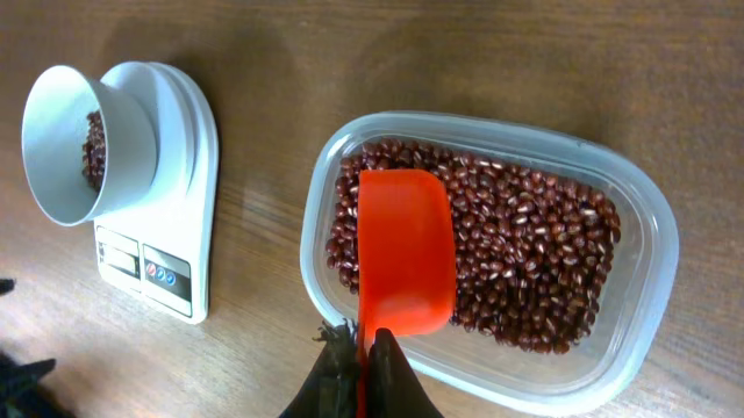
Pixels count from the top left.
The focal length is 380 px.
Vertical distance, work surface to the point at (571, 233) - 3 centimetres.
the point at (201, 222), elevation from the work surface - 2 centimetres.
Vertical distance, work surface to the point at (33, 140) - 8 centimetres.
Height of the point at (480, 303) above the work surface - 4 centimetres.
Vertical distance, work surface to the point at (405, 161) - 6 centimetres.
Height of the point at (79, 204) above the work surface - 6 centimetres.
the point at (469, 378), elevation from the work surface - 7 centimetres.
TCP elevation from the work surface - 16 centimetres.
